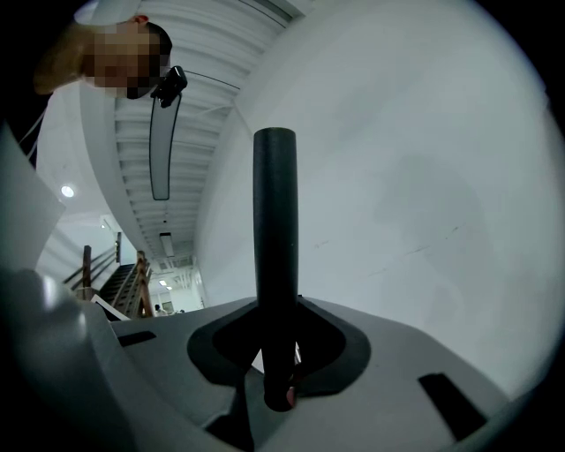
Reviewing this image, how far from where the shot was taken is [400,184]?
0.27 metres

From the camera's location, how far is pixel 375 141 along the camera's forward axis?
29.4cm

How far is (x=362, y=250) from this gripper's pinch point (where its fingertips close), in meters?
0.35

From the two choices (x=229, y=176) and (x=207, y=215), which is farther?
(x=207, y=215)

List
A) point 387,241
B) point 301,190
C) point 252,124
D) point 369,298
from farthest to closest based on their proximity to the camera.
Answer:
point 252,124 > point 301,190 > point 369,298 > point 387,241

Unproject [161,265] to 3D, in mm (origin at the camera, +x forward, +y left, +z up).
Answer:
(3076, 3600, -1103)

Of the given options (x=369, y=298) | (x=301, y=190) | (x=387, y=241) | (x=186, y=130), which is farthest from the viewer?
(x=186, y=130)

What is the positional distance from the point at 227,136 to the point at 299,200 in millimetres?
1099

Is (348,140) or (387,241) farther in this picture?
(348,140)

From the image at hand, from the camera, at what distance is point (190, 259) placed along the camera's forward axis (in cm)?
368.1

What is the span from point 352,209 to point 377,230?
0.09 meters

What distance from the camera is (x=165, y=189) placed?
113.4 cm

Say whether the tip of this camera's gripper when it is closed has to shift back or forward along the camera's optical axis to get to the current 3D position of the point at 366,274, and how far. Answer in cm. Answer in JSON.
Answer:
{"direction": "forward", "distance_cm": 23.9}

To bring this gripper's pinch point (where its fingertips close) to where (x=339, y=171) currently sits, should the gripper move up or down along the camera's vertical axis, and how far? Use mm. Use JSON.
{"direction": "up", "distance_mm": 234}

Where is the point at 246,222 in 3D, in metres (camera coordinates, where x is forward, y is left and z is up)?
(0.831, 0.231, 0.034)

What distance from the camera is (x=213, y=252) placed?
1515mm

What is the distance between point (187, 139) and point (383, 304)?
1.94 meters

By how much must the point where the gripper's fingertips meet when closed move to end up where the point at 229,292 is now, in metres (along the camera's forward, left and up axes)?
(1.129, 0.546, -0.609)

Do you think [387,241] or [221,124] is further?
[221,124]

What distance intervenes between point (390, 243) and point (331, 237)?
0.18 meters

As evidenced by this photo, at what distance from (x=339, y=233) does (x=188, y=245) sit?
12.621 feet

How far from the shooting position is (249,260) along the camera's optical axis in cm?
84.3

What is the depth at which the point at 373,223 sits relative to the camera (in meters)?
0.33

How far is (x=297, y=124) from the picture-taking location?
0.49 meters

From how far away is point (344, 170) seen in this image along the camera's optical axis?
0.38 m

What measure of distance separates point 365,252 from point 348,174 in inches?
9.43

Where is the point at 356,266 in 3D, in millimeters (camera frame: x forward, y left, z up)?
(369, -224, -116)
